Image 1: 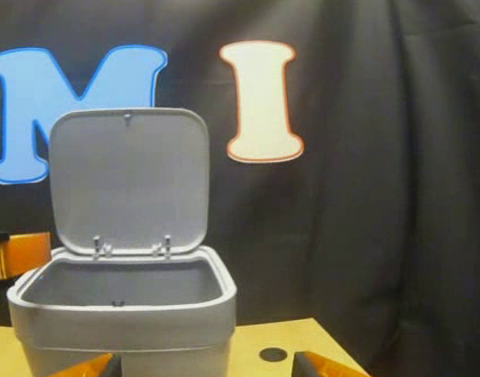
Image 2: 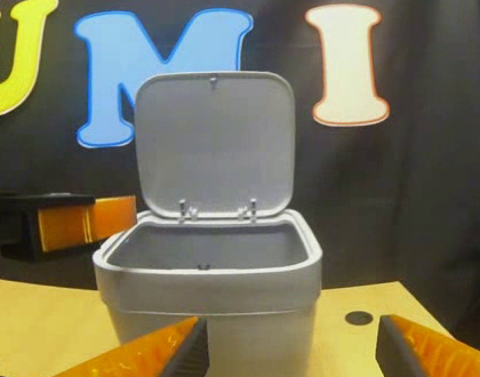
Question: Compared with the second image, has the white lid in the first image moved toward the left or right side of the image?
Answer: Left

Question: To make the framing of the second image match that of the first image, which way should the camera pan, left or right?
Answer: Right

